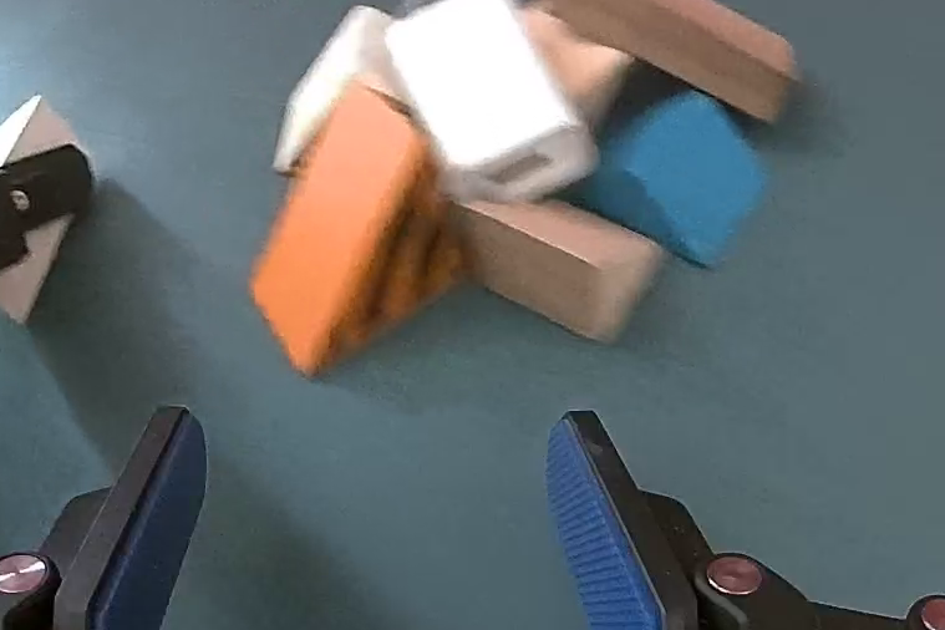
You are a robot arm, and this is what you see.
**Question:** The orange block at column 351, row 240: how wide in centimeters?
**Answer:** Around 4.0 cm.

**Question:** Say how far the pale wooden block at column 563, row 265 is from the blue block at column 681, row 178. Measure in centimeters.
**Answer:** Around 3.6 cm.

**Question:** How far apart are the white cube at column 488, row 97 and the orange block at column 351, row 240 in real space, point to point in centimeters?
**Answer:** Around 4.1 cm.

